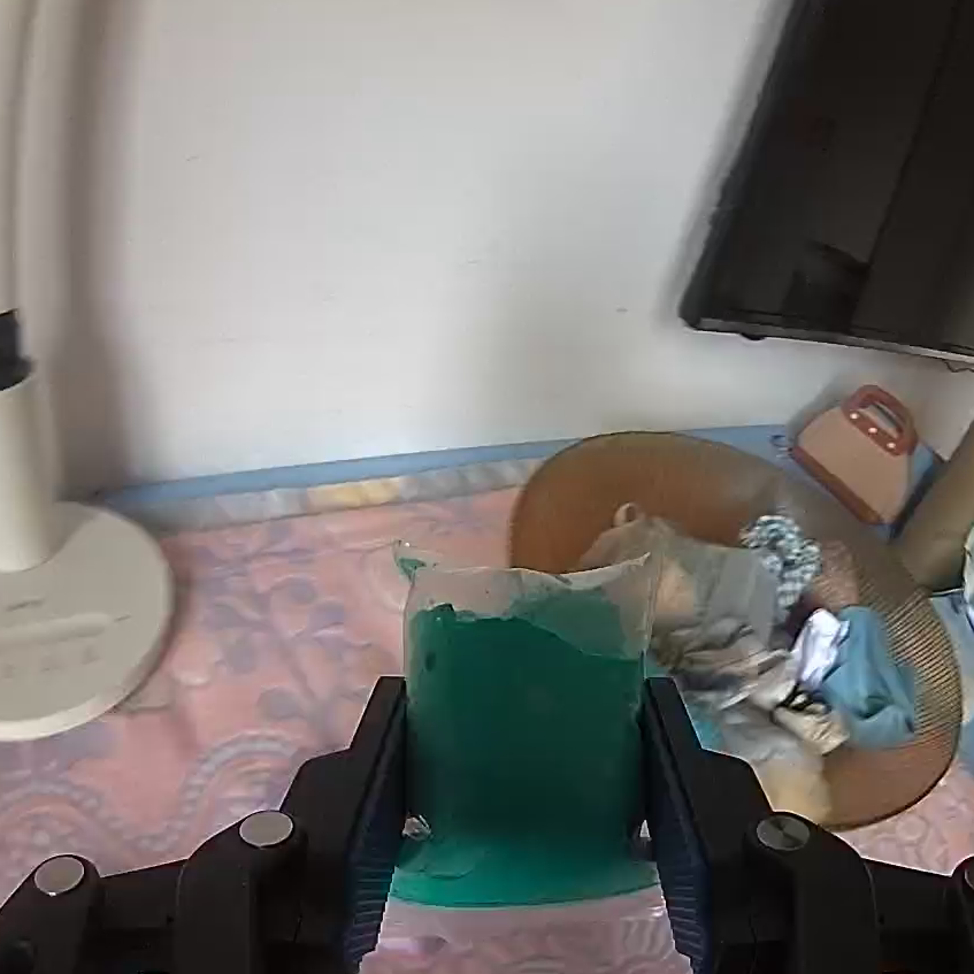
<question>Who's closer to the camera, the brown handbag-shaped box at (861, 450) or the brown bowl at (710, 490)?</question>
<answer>the brown bowl</answer>
